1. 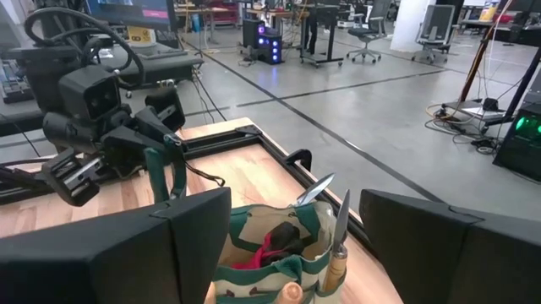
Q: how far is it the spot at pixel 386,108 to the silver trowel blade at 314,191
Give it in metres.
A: roughly 3.19 metres
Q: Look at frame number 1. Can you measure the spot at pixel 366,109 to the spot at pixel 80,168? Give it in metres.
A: roughly 3.22 metres
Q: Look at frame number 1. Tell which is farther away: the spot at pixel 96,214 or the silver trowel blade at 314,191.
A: the spot at pixel 96,214
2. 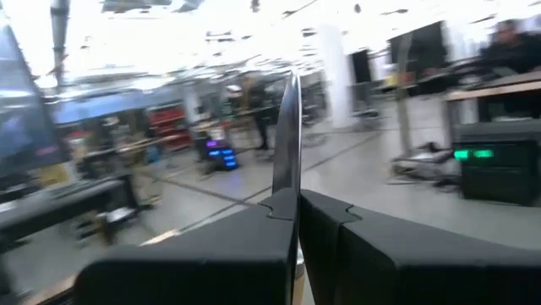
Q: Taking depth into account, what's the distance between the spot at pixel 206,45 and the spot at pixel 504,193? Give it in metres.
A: roughly 4.80 metres
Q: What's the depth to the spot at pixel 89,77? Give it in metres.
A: roughly 4.29 metres
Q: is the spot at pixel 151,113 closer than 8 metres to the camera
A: yes
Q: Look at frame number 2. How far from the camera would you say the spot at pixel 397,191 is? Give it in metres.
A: roughly 2.67 metres
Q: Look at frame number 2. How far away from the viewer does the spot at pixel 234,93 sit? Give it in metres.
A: roughly 5.21 metres
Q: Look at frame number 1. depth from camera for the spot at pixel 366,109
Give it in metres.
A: roughly 3.18 metres
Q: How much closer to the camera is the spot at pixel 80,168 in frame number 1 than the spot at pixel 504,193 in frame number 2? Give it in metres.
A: 1.80 metres
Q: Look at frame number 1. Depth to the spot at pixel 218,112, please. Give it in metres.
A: roughly 3.01 metres
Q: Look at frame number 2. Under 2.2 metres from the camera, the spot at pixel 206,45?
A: no
